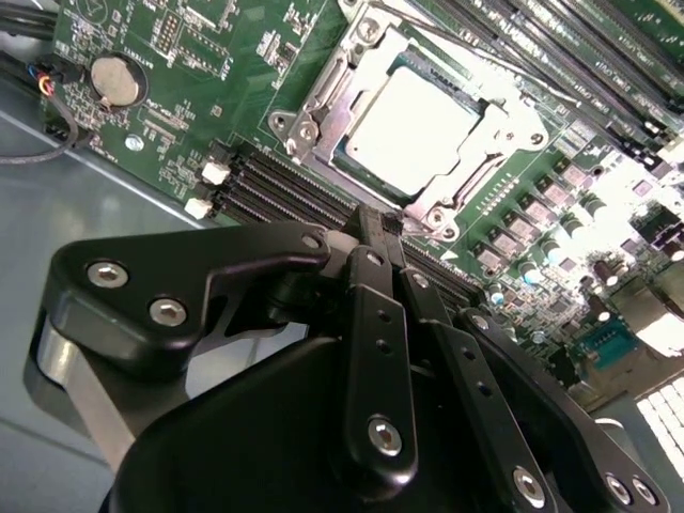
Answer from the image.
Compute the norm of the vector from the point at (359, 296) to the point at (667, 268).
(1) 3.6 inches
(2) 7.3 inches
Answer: 2
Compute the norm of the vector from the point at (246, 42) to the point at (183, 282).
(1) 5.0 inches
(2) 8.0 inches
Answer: 1
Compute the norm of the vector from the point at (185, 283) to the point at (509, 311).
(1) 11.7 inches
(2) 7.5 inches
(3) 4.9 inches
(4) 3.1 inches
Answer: 2
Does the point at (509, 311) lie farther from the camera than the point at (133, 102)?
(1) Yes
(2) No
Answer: 1
